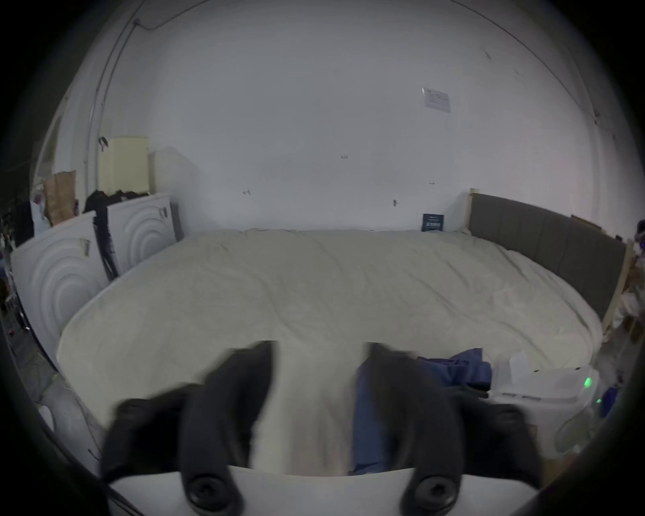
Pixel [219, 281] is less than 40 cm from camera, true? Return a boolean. False
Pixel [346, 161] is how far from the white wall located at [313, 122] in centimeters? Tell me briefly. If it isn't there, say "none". The white wall located at [313, 122] and pixel [346, 161] sit about 33.3 cm from each other.
